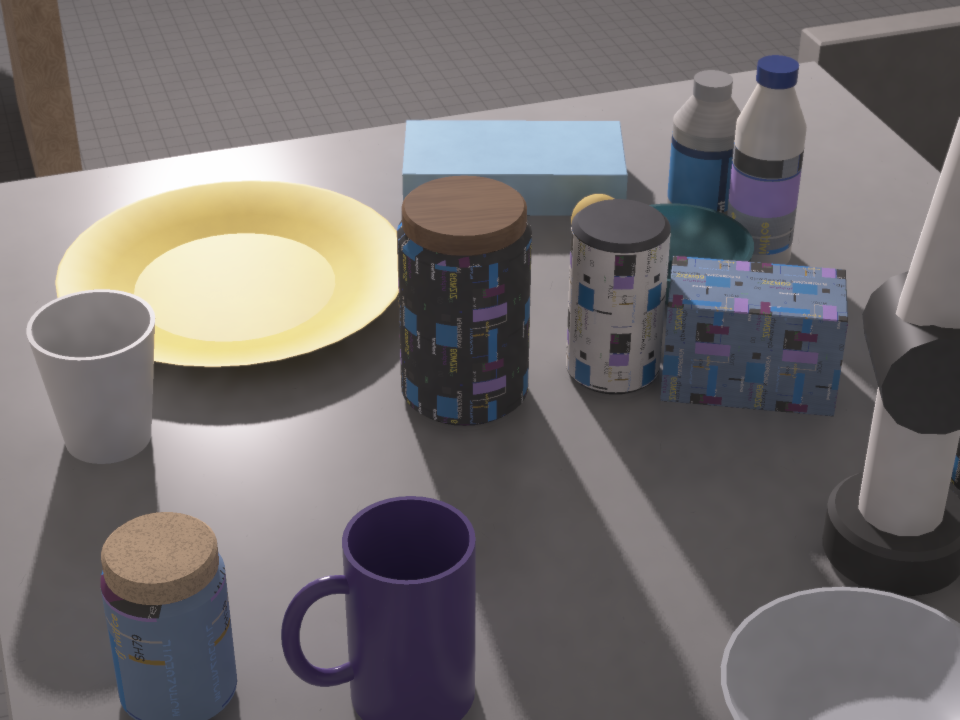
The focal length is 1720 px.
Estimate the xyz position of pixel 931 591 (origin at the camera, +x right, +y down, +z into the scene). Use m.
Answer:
(0.268, 0.137, 1.021)

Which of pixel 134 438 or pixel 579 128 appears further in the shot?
pixel 579 128

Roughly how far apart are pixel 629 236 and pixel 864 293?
25.7 cm

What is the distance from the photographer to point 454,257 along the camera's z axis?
108.2 cm

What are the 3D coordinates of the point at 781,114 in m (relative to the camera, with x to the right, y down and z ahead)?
(0.219, -0.179, 1.252)

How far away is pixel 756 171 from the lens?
1.274m

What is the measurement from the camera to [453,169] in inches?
54.06

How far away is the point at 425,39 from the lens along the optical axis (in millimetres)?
3295

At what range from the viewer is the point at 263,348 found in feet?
3.982

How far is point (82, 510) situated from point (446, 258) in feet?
0.918

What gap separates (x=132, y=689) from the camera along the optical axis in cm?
92.0

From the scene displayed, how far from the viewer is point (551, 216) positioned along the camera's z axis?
1388 millimetres

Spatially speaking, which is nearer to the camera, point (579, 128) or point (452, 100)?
point (579, 128)

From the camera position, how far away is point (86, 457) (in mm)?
1124

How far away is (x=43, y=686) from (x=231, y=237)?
1.578 ft

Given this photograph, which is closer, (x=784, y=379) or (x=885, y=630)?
(x=885, y=630)

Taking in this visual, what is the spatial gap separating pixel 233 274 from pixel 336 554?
1.079ft
